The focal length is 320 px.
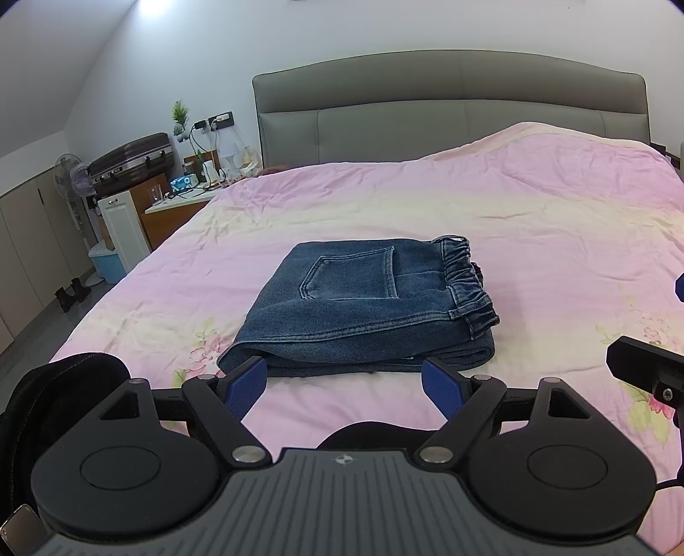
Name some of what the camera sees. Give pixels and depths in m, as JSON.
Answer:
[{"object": "pink bedsheet", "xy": [535, 223], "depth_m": 0.578}]

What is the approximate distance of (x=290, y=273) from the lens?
48.1 centimetres

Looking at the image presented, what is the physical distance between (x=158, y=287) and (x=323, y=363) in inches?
18.44

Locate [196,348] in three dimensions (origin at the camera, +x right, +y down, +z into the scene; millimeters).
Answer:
(-229, 99, 434)

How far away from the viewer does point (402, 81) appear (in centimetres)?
113.3

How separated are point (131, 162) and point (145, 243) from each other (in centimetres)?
53.2

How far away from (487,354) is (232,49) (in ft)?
6.258

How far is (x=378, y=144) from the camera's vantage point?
1.228m

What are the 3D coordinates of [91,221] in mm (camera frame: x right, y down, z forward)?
(-2364, -566, 2182)

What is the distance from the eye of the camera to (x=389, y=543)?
37mm

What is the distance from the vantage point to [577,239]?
0.503 metres

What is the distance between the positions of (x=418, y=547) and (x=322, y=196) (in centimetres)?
90.6

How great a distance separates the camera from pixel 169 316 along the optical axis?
0.515 metres

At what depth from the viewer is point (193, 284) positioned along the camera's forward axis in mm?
593

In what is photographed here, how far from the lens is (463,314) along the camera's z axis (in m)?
0.328

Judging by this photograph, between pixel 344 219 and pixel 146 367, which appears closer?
pixel 146 367

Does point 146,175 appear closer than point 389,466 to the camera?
No
